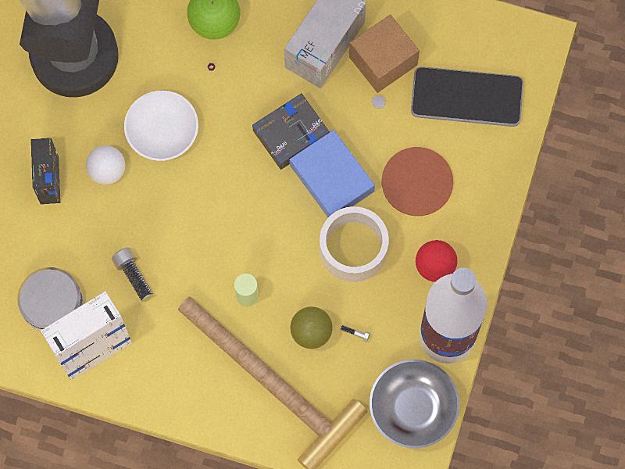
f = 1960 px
Query: What's the range from the camera to pixel column 610, row 295? Give it in metres. Tell me briefly.
Result: That's 3.58 meters.
Query: Tell me the distance between the camera and the hammer at column 280, row 388. Give it in metres. Tell me briefly.
Result: Approximately 2.60 meters.
Query: In this picture, how far from the camera is the bolt at column 132, row 272? Give it in metres. Tell me briefly.
Result: Roughly 2.64 meters.
Query: What's the camera's distance to the bowl at column 161, row 125? Give it in metres. Tell me briefly.
Result: It's about 2.72 meters away.
Query: How much farther away does pixel column 596, row 180 sit than pixel column 33, row 43? Give it in metres. Tell me briefly.
Result: About 1.07 meters further away.
